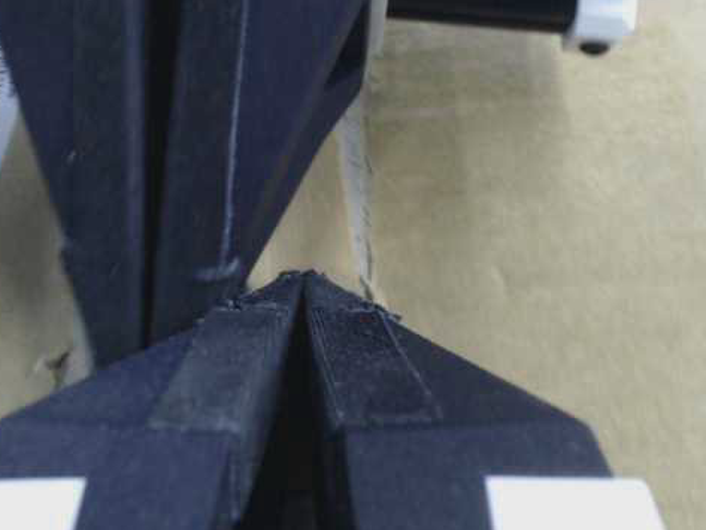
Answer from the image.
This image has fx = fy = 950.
**Question:** How far off is pixel (x=663, y=163) from whoever took this picture?
[A] 9.1 centimeters [B] 5.5 centimeters [C] 15.2 centimeters [D] 3.3 centimeters
**Answer:** C

**Question:** depth from camera for pixel (x=72, y=154)
[A] 19.6 centimeters [B] 5.3 centimeters [C] 10.2 centimeters
**Answer:** C

**Question:** Depth estimate for pixel (x=114, y=285), please.
[A] 16.4 centimeters [B] 10.6 centimeters [C] 39.5 centimeters [D] 25.5 centimeters
**Answer:** B

**Question:** How much is the distance from pixel (x=88, y=254) to pixel (x=663, y=163)?
[A] 80.4 centimeters [B] 39.1 centimeters [C] 19.0 centimeters [D] 9.2 centimeters
**Answer:** D

**Question:** Quick one: pixel (x=409, y=397) or pixel (x=88, y=254), which is farther out from the camera?
[A] pixel (x=409, y=397) [B] pixel (x=88, y=254)
**Answer:** B

**Question:** So how far away from us is pixel (x=64, y=94) in this picture?
[A] 4.7 centimeters [B] 1.0 centimeters [C] 10.1 centimeters [D] 2.1 centimeters
**Answer:** C

